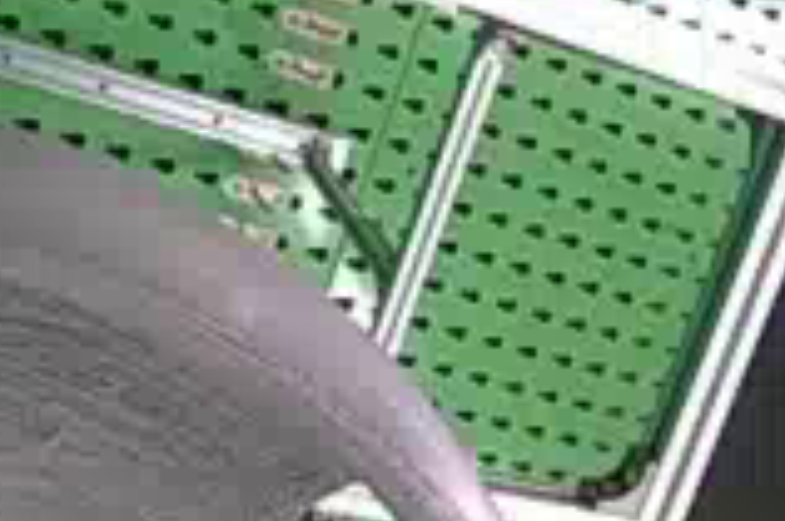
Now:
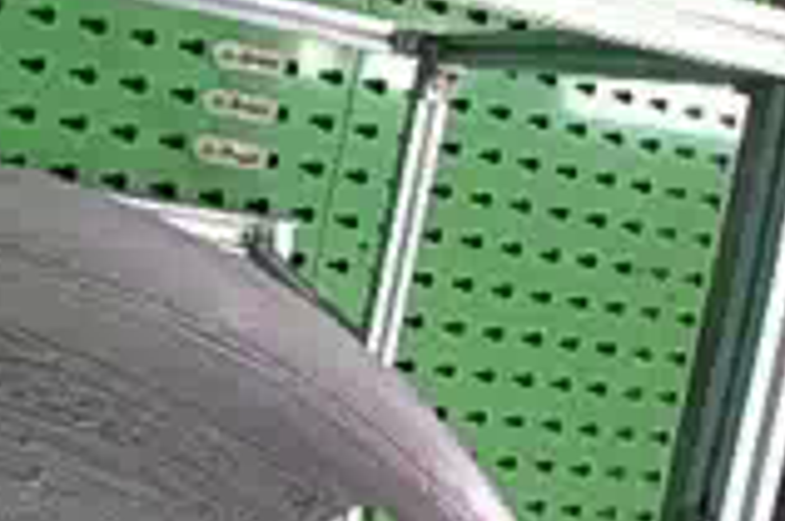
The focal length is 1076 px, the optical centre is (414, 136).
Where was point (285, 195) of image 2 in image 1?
[345, 114]
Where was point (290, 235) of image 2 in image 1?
[345, 152]
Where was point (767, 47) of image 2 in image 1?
[762, 90]
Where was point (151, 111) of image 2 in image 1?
[232, 21]
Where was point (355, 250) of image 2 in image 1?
[403, 173]
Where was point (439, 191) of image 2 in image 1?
[488, 130]
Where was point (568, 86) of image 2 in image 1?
hidden
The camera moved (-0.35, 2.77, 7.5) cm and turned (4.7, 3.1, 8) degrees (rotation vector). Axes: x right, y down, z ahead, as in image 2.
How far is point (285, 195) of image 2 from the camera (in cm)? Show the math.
Same point in image 1: (345, 114)
Lens distortion: small
Corrected for the turn = (345, 114) rotated by (-4.7, -3.1, -8) degrees = (290, 216)
Disparity in y = 216 - 195 = 21 px
Pixels from centre = 216 - 136 = 80 px
Depth = (focal length * move down - pixels from centre * move ahead) / disparity = (1076 * 2.77 - 80 * 7.5) / 21 = (2980.52 - 600) / 21 = 2380.52 / 21 = 113.4 cm
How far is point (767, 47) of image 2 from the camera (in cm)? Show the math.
Same point in image 1: (762, 90)
Lens distortion: small
Corrected for the turn = (762, 90) rotated by (-4.7, -3.1, -8) degrees = (695, 135)
Disparity in y = 135 - 47 = 88 px
Pixels from centre = 135 - 136 = -1 px
Depth = (focal length * move down - pixels from centre * move ahead) / disparity = (1076 * 2.77 - (-1) * 7.5) / 88 = (2980.52 - (-7.5)) / 88 = 2988.02 / 88 = 34.0 cm
